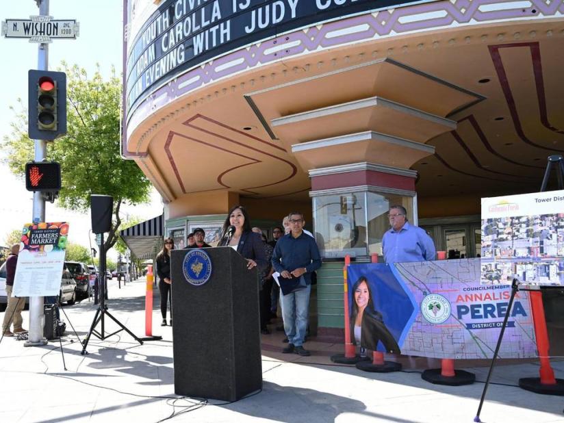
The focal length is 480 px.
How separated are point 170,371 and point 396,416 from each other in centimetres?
267

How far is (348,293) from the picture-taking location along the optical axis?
16.9 ft

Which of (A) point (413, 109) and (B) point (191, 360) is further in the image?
(A) point (413, 109)

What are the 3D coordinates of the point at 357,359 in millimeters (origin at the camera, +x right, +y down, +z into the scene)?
(850, 1664, 5332)

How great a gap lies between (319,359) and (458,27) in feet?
12.9

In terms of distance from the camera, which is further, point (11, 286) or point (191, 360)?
point (11, 286)

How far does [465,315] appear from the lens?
4.22 metres

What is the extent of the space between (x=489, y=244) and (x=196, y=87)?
4452 mm

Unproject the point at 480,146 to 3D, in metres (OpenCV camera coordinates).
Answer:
(4.39, -1.43, 10.48)

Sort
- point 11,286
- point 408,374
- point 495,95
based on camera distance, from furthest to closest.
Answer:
1. point 11,286
2. point 495,95
3. point 408,374

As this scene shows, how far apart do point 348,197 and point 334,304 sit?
5.20ft

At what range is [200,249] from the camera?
13.3 feet

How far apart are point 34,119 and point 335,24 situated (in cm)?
454

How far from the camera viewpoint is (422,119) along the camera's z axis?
6.93 meters

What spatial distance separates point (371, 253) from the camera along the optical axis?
7.01 m

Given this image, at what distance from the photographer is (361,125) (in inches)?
263

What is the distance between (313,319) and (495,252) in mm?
5968

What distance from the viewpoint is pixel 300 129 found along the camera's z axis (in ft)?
23.4

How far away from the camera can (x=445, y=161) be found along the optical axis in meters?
12.0

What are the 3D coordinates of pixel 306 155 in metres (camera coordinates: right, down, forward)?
(0.37, -0.86, 7.28)

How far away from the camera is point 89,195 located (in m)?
18.1

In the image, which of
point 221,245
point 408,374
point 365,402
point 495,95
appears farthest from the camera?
point 495,95

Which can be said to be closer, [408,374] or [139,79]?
[408,374]
